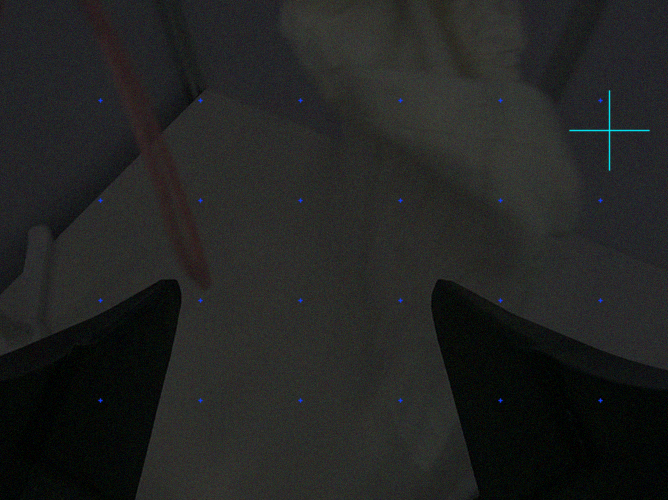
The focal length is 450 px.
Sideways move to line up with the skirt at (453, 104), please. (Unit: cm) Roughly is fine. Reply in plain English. I need to move sideways to line up with the skirt at (453, 104), and the move is 8 cm right.
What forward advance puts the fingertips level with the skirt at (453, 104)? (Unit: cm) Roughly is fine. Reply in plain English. Only counting the approach direction, the skirt at (453, 104) is forward of the fingertip plane by 13 cm.
